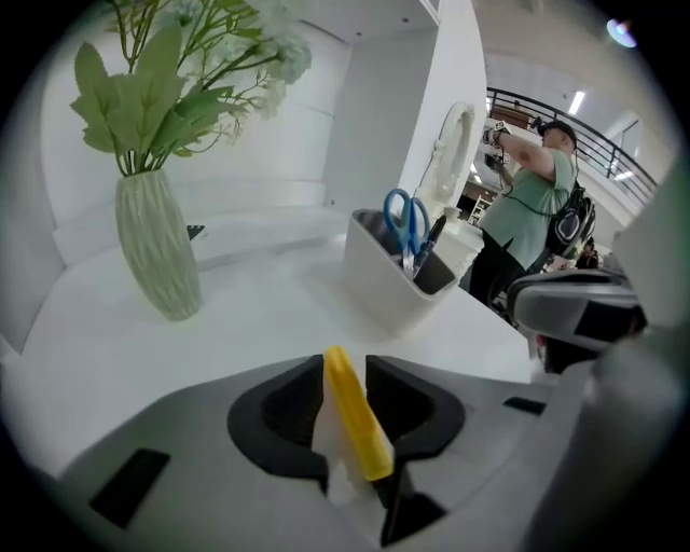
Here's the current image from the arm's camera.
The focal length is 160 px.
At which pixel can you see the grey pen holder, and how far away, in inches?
column 396, row 284, 5 inches
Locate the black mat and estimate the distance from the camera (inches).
I can't see the black mat here.
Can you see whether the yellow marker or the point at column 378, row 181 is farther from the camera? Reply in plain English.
The point at column 378, row 181, I'd say.
